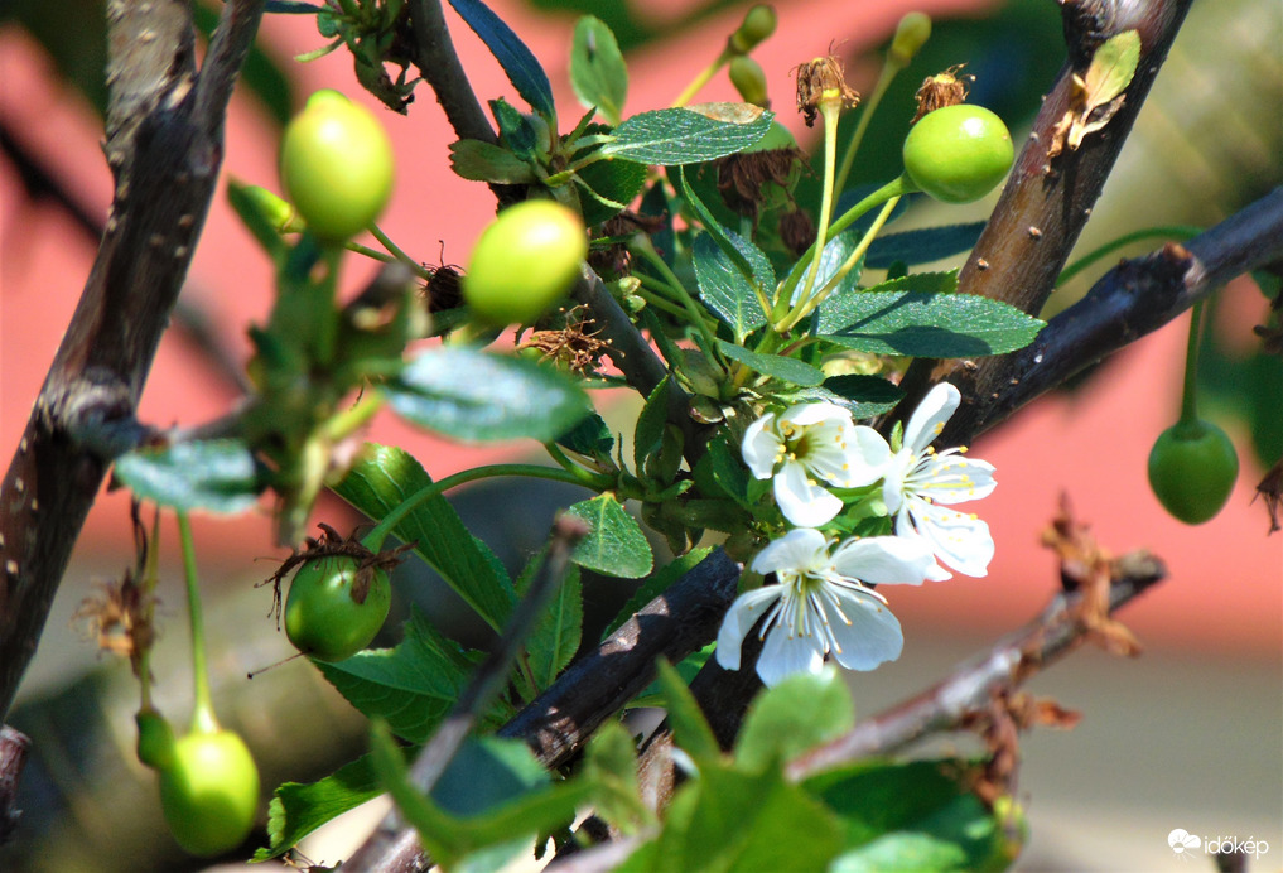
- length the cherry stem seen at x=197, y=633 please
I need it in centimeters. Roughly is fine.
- 2 cm
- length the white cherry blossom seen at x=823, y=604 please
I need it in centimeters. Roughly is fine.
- 3 cm
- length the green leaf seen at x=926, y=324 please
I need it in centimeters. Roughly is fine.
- 3 cm
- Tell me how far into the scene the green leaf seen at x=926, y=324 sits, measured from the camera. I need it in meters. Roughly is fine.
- 0.21 m
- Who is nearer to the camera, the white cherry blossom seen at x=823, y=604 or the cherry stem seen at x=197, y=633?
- the cherry stem
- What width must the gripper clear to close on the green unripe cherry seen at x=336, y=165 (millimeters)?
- 13 mm
